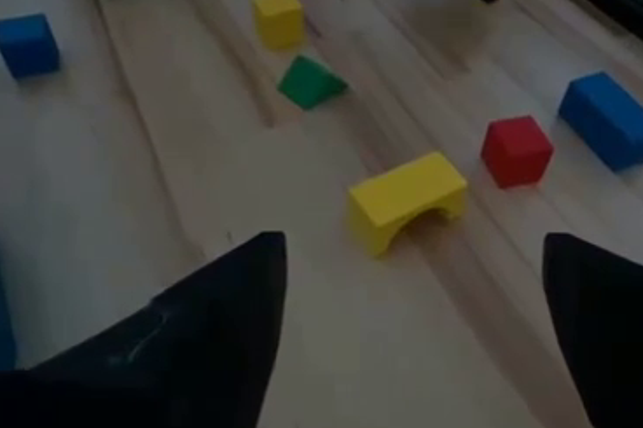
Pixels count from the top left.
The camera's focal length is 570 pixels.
Would moving the green block at 311,84 a bit to the right, as the camera sees it, bring it sideways closer to the red block at 518,152? Format: JSON Answer: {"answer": "yes"}
If a robot correctly reported which side of the blue block at 617,128 the red block at 518,152 is on, what did it report, left or right? Format: JSON Answer: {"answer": "left"}
Viewing this image upside down (turned, not mirrored), which side of the blue block at 617,128 is the green block at 311,84 on, left or right? Format: JSON Answer: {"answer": "right"}
